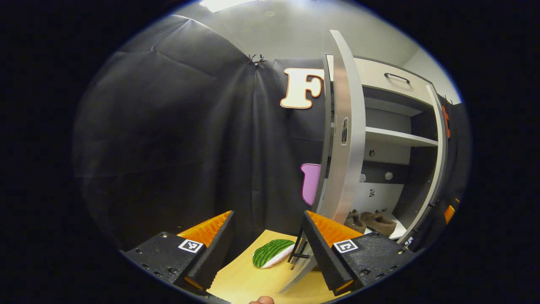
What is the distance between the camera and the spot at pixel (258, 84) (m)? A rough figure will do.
The spot at pixel (258, 84) sits about 0.74 m away.
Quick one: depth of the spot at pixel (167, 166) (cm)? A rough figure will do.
Close to 32 cm.
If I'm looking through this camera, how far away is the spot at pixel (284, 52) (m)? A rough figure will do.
0.71 m from the camera.
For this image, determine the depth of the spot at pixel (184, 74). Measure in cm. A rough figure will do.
The depth is 31 cm.
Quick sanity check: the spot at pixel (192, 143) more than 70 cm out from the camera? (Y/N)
N
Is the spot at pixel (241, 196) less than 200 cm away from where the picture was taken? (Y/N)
Y
